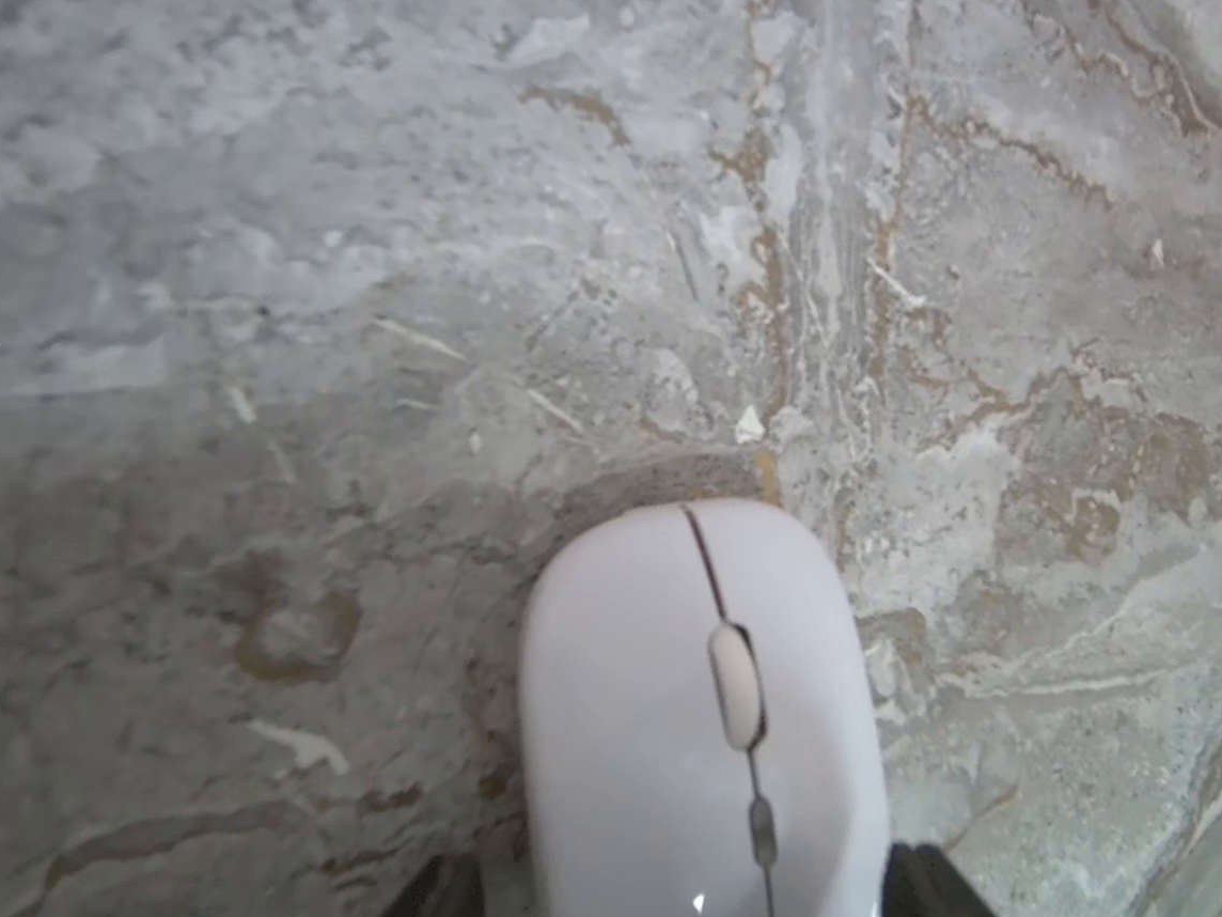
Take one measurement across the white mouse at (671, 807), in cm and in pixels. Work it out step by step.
Actual size ~ 4.9 cm
Endpoints: (530, 822), (883, 785)
Apparent size = sqrt((883 - 530)**2 + (822 - 785)**2) = 355 px
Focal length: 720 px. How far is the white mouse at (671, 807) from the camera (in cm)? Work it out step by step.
Distance from the camera = focal length * actual size / apparent size = 720 * 4.9 / 355 = 9.9 cm
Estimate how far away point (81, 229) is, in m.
0.079
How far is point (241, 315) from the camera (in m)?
0.087
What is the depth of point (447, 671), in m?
0.101
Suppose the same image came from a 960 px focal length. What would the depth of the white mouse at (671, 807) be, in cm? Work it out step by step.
Distance from the camera = focal length * actual size / apparent size = 960 * 4.9 / 355 = 13.3 cm
